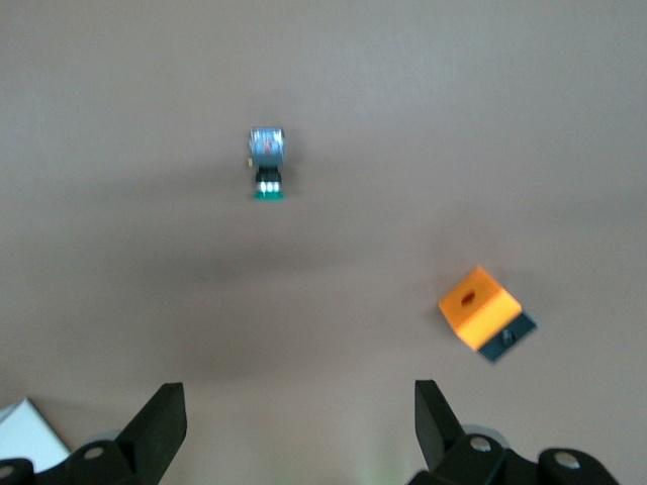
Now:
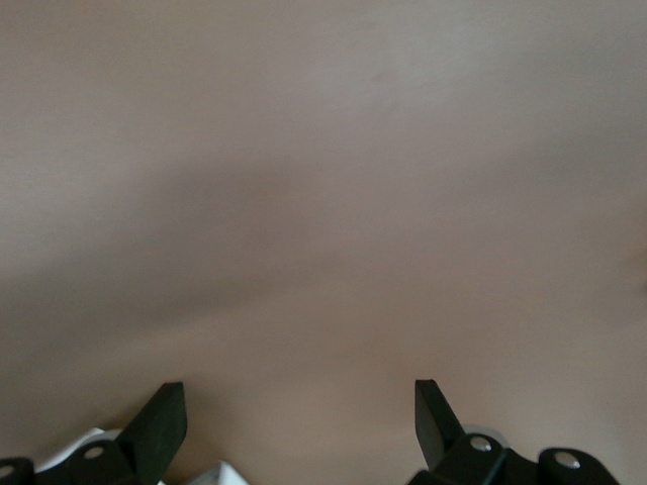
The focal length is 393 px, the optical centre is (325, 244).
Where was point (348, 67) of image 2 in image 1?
[143, 65]
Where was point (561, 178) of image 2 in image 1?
[341, 199]
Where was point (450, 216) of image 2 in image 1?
[234, 215]
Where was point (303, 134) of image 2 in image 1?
[102, 118]
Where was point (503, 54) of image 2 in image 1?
[287, 76]
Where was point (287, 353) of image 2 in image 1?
[84, 310]
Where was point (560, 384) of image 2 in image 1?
[340, 390]
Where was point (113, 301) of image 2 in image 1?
out of view
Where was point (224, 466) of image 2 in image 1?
[23, 402]
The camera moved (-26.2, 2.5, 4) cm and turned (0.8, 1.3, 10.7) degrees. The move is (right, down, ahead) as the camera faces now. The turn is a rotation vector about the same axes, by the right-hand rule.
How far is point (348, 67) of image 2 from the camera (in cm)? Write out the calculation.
In image 1: (143, 65)
Lens distortion: small
With the camera's turn undone = (143, 65) rotated by (-0.8, -1.3, -10.7) degrees = (103, 107)
Shift in x = 103 - 348 = -245 px
Pixels from centre = 103 - 325 = -222 px
Depth = (focal length * move right - pixels from centre * move ahead) / shift = (393 * (-26.2) - (-222) * 4) / (-245) = (-10296.6 - (-888)) / (-245) = -9408.6 / (-245) = 38.4 cm
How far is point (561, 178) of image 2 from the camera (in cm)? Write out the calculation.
In image 1: (341, 199)
Lens distortion: small
With the camera's turn undone = (341, 199) rotated by (-0.8, -1.3, -10.7) degrees = (324, 203)
Shift in x = 324 - 561 = -237 px
Pixels from centre = 324 - 325 = -1 px
Depth = (focal length * move right - pixels from centre * move ahead) / shift = (393 * (-26.2) - (-1) * 4) / (-237) = (-10296.6 - (-4)) / (-237) = -10292.6 / (-237) = 43.4 cm
